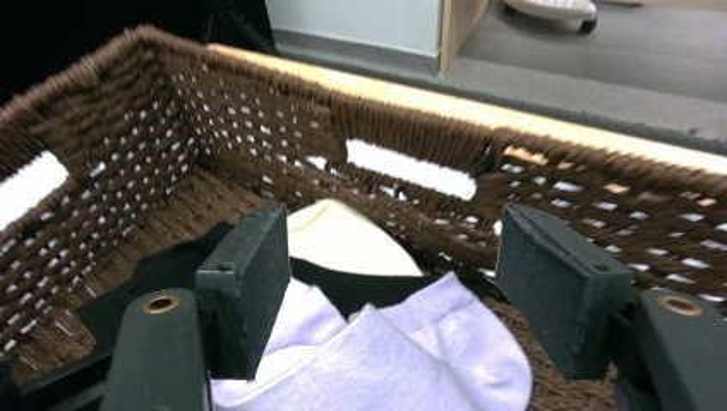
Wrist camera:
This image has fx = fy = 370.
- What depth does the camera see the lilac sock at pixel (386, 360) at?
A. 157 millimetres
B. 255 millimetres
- A.
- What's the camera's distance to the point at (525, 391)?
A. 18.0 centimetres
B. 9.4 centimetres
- A.
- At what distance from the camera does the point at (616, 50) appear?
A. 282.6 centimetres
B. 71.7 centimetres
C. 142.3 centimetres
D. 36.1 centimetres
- C.
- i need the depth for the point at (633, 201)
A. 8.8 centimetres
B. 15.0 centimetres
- B.
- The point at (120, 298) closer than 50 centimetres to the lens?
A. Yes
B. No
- A.
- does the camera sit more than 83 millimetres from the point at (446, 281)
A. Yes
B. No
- A.
